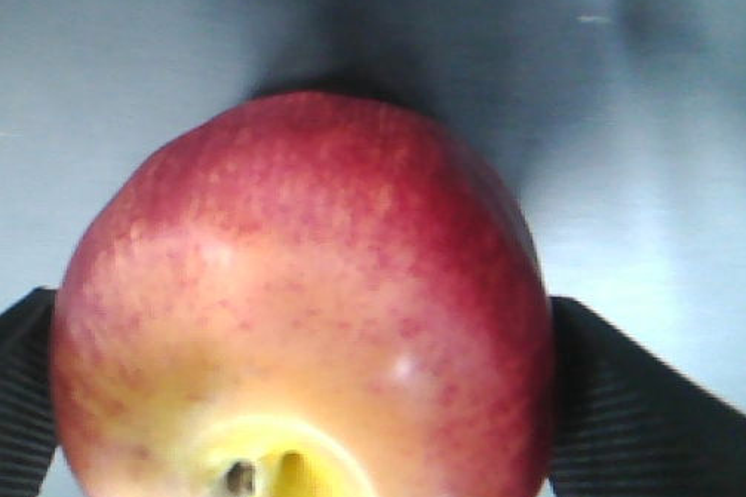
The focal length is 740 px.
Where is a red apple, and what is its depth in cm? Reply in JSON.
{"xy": [303, 341], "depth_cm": 8.9}
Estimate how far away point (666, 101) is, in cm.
13.6
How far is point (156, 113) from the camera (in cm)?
15.9
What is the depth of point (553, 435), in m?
0.102
